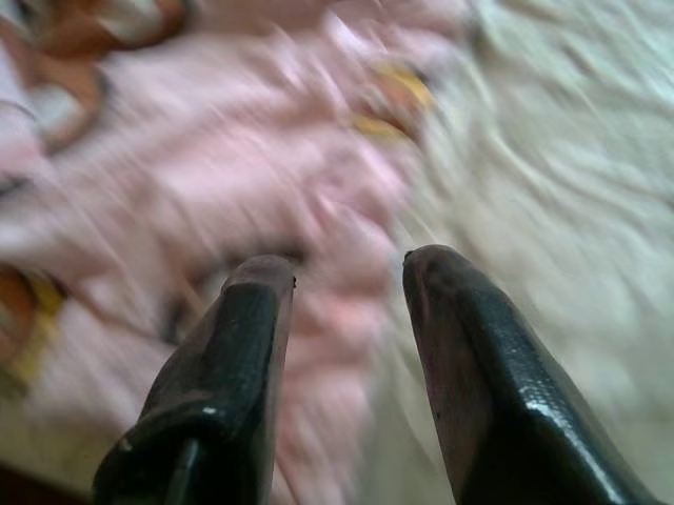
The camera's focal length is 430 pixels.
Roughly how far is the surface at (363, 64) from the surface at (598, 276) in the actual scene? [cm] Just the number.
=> 17.1
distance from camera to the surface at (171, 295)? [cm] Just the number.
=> 17.6
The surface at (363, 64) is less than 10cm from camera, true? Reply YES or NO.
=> NO.
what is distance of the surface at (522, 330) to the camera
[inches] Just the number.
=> 2.5
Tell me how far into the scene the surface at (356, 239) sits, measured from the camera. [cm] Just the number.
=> 18.6
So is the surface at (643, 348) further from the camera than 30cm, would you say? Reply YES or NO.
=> NO.
